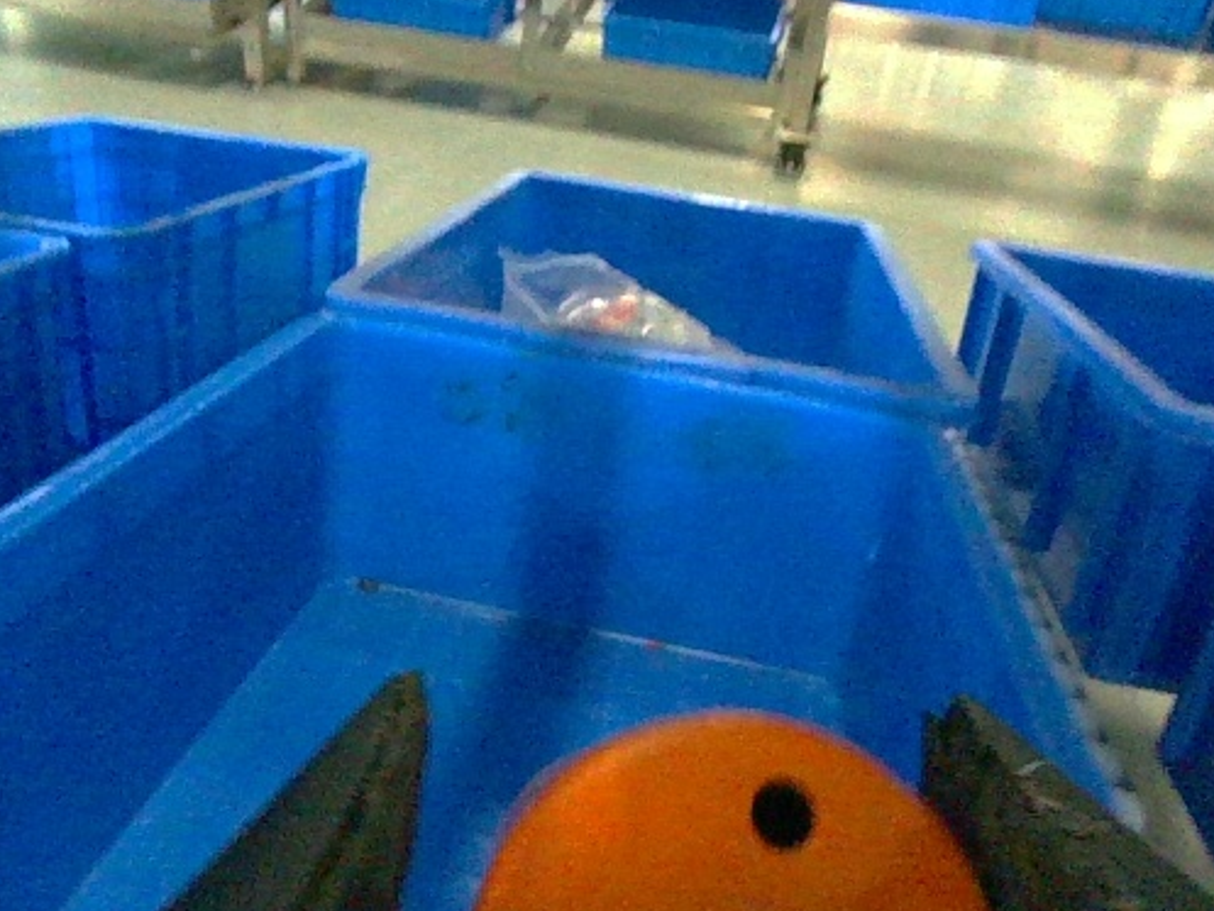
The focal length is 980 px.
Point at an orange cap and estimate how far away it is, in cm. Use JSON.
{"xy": [731, 868], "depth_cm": 7.5}
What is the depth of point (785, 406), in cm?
49.4
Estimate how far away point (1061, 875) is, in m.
0.072
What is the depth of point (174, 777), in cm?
42.5
